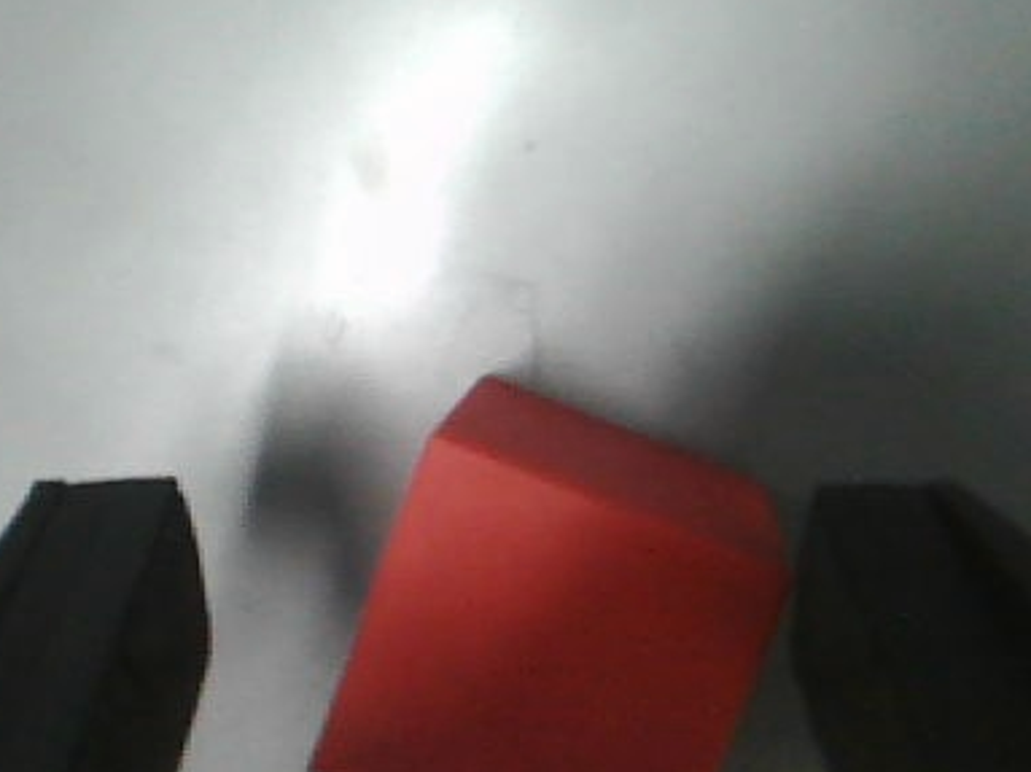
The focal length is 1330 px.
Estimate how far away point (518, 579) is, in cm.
12.1
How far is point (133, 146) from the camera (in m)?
0.175
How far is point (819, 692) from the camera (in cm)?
10.8
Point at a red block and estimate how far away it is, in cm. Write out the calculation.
Pixel: (569, 620)
Opposite edges: (379, 573), (740, 714)
Size in the image = √((740 - 379)² + (714 - 573)²) = 388 px
Actual size ≈ 3.4 cm
Distance = focal length · actual size / size in the image = 1330 · 3.4 / 388 = 11.7 cm
